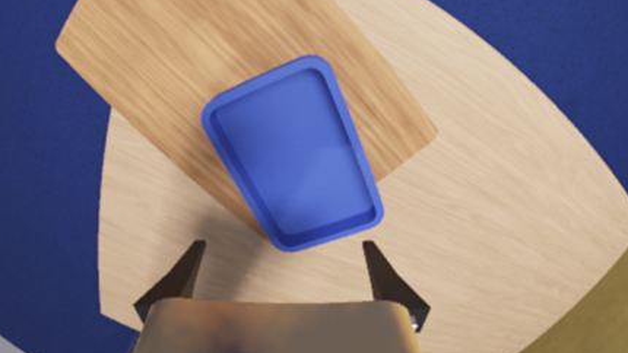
**Quick one: the surface at <316, 185> or the surface at <586, 105>, which is farther out from the camera?**
the surface at <586, 105>

**distance the surface at <311, 75> and the tray at <295, 155>**
approx. 7.4 cm

**If you stretched a string from the surface at <596, 12> straight to the surface at <465, 314>, how long would it be?**
approx. 129.5 cm

**nearer the camera? the tray at <295, 155> or the surface at <465, 314>**
the tray at <295, 155>

**Please report the distance between the lens and the surface at <485, 136>.**
approx. 27.7 cm

**distance camera the surface at <311, 75>**
approx. 24.8 cm

**In three-dimensional space, how far apart are the surface at <316, 185> and the surface at <586, 105>?**
approx. 137.3 cm

